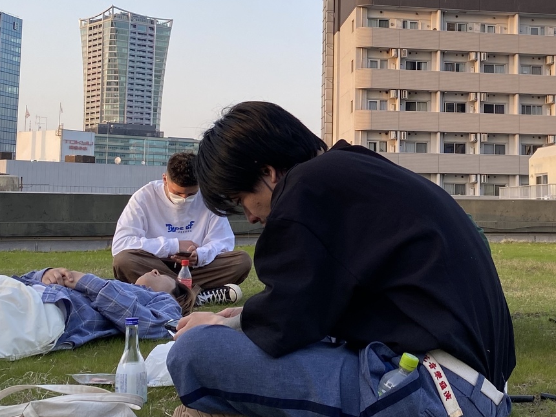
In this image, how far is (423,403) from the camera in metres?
3.14

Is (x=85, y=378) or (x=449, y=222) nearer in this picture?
(x=449, y=222)

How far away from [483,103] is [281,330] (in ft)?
241

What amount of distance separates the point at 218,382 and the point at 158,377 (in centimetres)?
175

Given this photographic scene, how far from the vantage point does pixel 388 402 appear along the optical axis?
124 inches

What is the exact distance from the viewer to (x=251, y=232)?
63.9 feet

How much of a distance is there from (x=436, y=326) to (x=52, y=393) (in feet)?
7.36

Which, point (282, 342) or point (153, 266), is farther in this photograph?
point (153, 266)

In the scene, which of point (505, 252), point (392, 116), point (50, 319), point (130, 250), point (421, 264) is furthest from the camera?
point (392, 116)

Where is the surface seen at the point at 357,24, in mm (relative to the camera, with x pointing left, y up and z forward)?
(-6408, 15036, 73299)

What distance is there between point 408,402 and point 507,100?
244 ft

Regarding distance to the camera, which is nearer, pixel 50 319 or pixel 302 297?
pixel 302 297

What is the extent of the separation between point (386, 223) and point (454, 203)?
446 millimetres

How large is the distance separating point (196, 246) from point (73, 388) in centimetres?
415

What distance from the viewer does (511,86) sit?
73.8 m

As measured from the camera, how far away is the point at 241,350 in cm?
325

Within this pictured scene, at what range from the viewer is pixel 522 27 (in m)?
75.4

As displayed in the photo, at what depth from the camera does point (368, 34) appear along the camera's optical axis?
237ft

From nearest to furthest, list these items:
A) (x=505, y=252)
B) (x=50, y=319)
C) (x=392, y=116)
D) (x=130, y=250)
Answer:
1. (x=50, y=319)
2. (x=130, y=250)
3. (x=505, y=252)
4. (x=392, y=116)

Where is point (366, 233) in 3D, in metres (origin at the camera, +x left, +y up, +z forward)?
(-0.30, -0.08, 3.06)

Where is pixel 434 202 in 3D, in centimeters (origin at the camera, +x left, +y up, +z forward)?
(-55, 2, 316)

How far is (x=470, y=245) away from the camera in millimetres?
3214

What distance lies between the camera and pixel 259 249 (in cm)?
313
